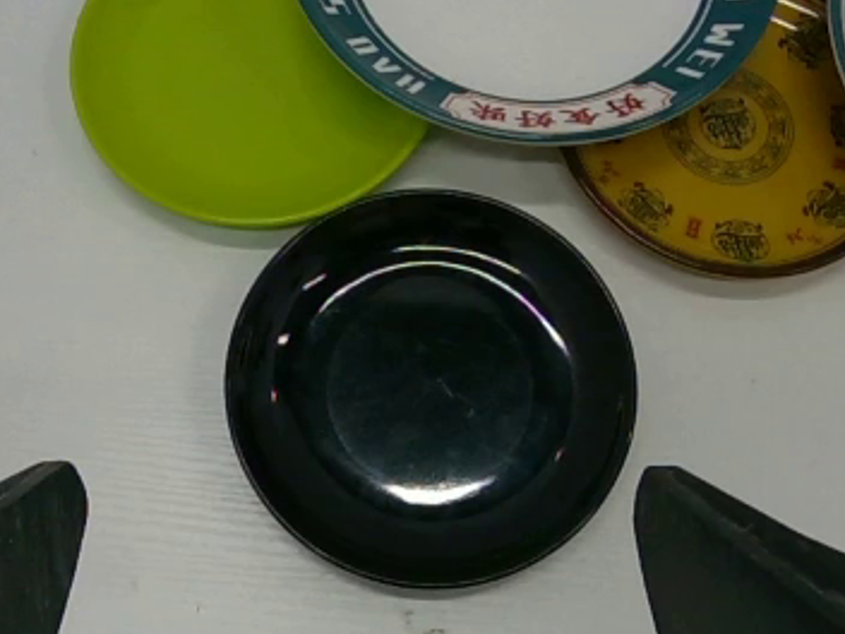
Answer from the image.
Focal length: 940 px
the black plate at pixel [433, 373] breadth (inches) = 6
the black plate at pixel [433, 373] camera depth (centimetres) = 35
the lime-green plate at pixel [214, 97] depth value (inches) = 15
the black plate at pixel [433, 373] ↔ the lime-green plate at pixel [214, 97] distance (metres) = 0.15
